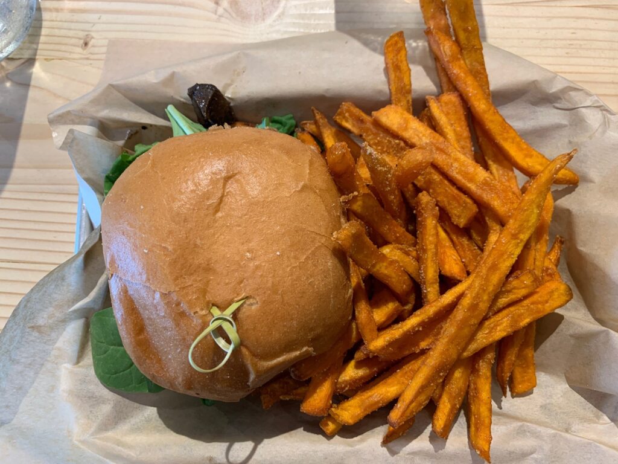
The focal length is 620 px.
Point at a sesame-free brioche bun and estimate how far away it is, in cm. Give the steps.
Position in the image: (226, 257)
Edge pixels: (212, 398), (238, 127)
Size in the image = √((238 - 212)² + (398 - 127)²) = 272 px
Real size ≈ 10.8 cm
Depth = focal length × real size / size in the image = 620 × 10.8 / 272 = 24.6 cm
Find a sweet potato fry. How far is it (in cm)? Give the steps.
Position in the image: (480, 292)
Edge pixels: (396, 426), (565, 155)
Size in the image = √((565 - 396)² + (426 - 155)²) = 319 px
Real size ≈ 13.0 cm
Depth = focal length × real size / size in the image = 620 × 13.0 / 319 = 25.3 cm
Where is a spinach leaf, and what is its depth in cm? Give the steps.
Position in the image: (114, 357)
Edge pixels: (92, 316), (134, 391)
Size in the image = √((134 - 92)² + (391 - 316)²) = 86 px
Real size ≈ 4.0 cm
Depth = focal length × real size / size in the image = 620 × 4.0 / 86 = 28.8 cm
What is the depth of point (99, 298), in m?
0.306
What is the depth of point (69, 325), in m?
0.302
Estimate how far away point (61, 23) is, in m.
0.393
